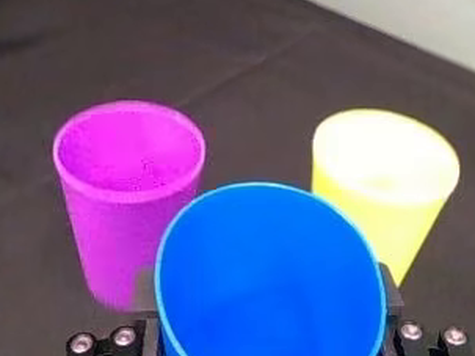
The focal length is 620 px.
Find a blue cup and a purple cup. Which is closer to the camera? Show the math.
Blue cup: at (264, 297), depth ≈ 18.6 cm
Purple cup: at (127, 199), depth ≈ 23.6 cm
Compare the depths: 18.6 < 23.6
Closer to the camera: blue cup
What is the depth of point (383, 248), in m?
0.26
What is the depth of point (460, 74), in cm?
49.9
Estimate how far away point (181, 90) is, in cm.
45.0
